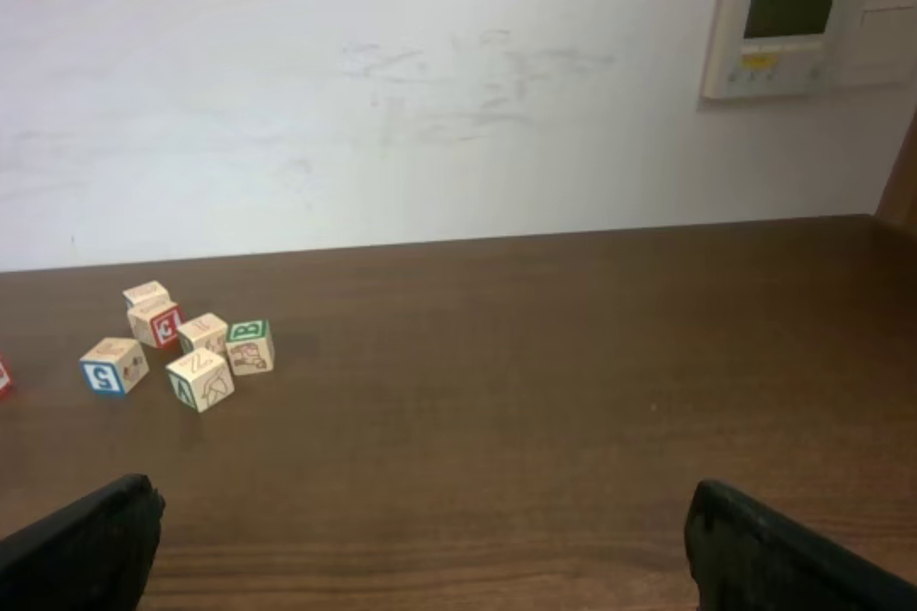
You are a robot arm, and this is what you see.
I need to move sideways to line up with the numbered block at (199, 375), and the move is 154mm left.
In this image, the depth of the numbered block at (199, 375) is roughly 380mm.
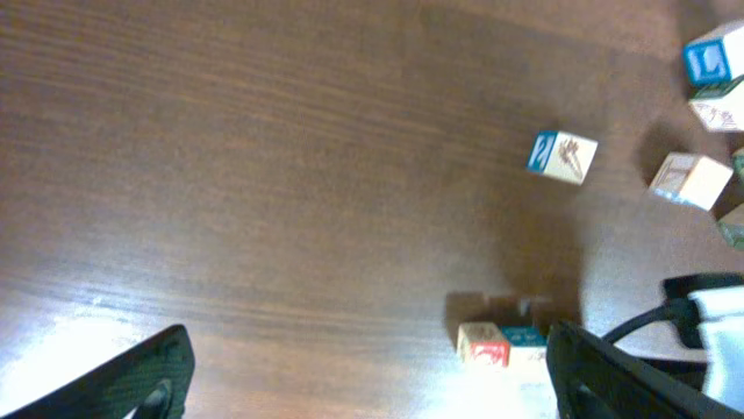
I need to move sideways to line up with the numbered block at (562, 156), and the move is 132mm right.
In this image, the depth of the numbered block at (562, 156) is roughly 260mm.
